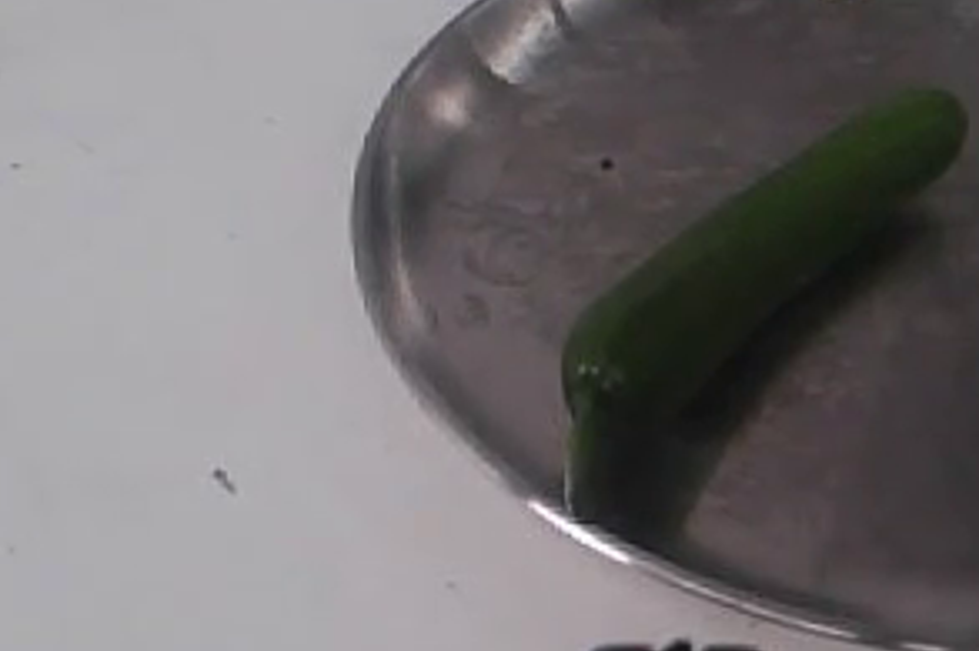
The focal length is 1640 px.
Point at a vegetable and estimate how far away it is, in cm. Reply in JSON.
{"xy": [666, 328], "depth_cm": 29.3}
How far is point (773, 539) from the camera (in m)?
0.287
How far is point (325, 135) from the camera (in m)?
0.386
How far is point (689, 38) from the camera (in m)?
0.412
